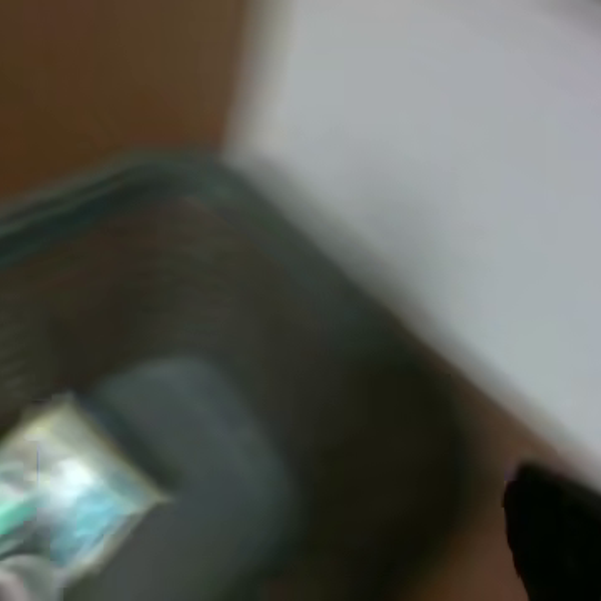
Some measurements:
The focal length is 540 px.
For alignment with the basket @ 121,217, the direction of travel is left.
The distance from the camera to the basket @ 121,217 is 15 in.
